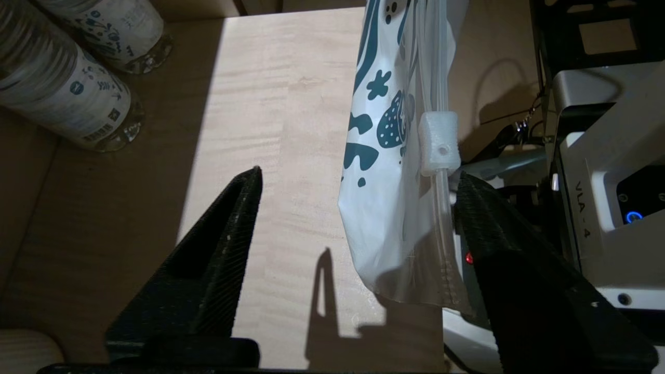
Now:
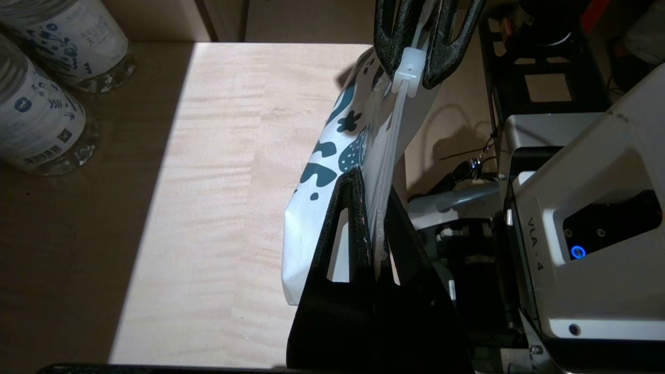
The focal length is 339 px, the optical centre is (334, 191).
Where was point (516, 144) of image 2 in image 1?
[565, 103]
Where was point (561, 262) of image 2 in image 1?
[610, 228]
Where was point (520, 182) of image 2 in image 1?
[568, 144]
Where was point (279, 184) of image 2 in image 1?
[307, 152]
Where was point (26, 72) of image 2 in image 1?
[77, 58]
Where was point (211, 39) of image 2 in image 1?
[239, 13]
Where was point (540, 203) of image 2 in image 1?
[589, 166]
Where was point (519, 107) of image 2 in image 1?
[571, 62]
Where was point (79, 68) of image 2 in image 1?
[122, 52]
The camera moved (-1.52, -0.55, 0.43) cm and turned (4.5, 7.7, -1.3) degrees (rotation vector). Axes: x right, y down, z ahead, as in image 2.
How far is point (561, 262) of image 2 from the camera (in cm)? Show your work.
Match in image 1: (610, 228)
Lens distortion: small
With the camera's turn undone = (610, 228) rotated by (-4.5, -7.7, 1.3) degrees = (543, 256)
Disparity in x = 543 - 561 = -18 px
Pixels from centre = 543 - 334 = 209 px
Depth = (focal length * move right - pixels from centre * move ahead) / disparity = (339 * (-1.52) - 209 * 0.43) / (-18) = (-515.28 - 89.87) / (-18) = -605.15 / (-18) = 33.6 cm
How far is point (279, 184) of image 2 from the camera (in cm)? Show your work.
Match in image 1: (307, 152)
Lens distortion: small
With the camera's turn undone = (307, 152) rotated by (-4.5, -7.7, 1.3) degrees = (261, 177)
Disparity in x = 261 - 279 = -18 px
Pixels from centre = 261 - 334 = -73 px
Depth = (focal length * move right - pixels from centre * move ahead) / disparity = (339 * (-1.52) - (-73) * 0.43) / (-18) = (-515.28 - (-31.39)) / (-18) = -483.89 / (-18) = 26.9 cm
